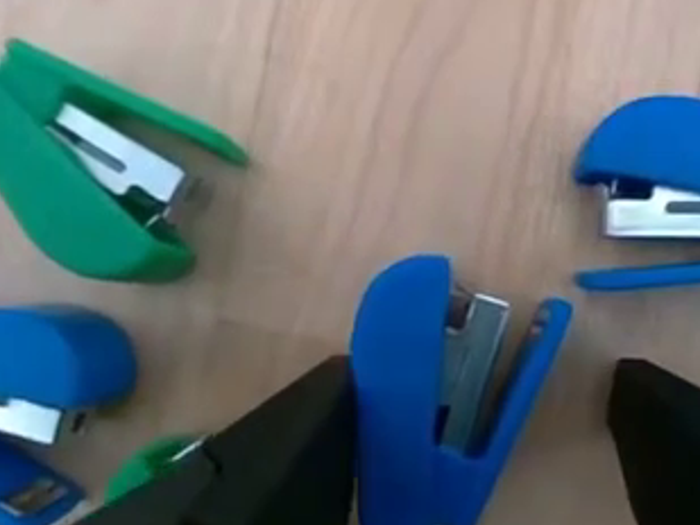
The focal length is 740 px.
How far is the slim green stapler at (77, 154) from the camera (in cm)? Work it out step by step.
True span ≈ 2.4 cm
Opposite edges: (37, 245), (111, 82)
Span in pixels = √((111 − 37)² + (245 − 82)²) = 179 px
Depth = focal length × true span / span in pixels = 740 × 2.4 / 179 = 9.9 cm
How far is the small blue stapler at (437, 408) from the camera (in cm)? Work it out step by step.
True span ≈ 2.4 cm
Opposite edges: (353, 371), (512, 442)
Span in pixels = √((512 − 353)² + (442 − 371)²) = 174 px
Depth = focal length × true span / span in pixels = 740 × 2.4 / 174 = 10.2 cm
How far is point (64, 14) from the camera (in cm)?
11.6
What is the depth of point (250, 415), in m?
0.084
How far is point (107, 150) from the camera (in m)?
0.101
